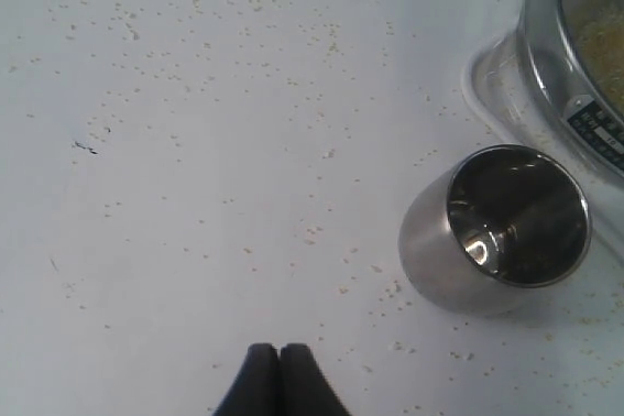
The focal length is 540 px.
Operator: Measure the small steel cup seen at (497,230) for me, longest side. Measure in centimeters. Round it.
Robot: 9 centimetres
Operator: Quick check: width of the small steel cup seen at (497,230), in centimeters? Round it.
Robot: 6 centimetres
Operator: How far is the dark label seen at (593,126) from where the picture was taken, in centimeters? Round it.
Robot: 30 centimetres
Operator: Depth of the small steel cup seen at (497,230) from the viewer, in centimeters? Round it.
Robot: 30 centimetres
